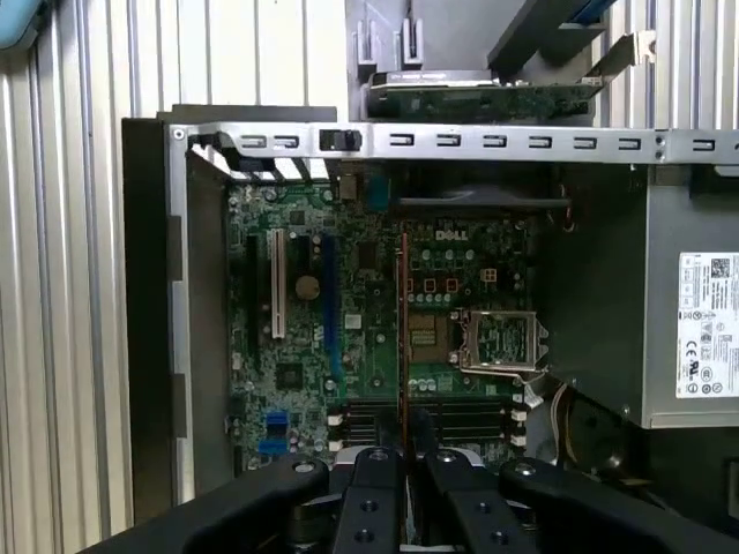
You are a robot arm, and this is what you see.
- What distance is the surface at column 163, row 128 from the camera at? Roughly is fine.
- 21 centimetres
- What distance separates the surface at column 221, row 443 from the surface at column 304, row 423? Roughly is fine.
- 7 centimetres
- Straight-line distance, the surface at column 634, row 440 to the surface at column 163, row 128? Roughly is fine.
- 43 centimetres
